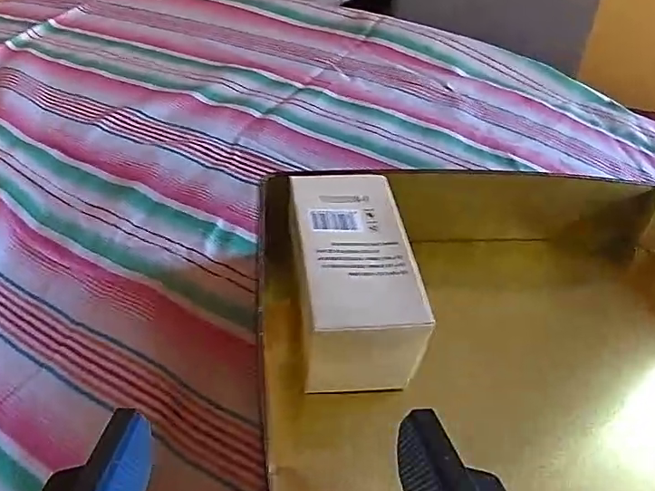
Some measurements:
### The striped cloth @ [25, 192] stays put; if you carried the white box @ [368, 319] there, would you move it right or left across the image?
left

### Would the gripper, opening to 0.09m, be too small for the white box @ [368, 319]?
no

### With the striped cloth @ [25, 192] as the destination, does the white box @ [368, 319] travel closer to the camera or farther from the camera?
farther

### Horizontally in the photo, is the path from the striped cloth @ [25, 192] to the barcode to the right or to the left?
right

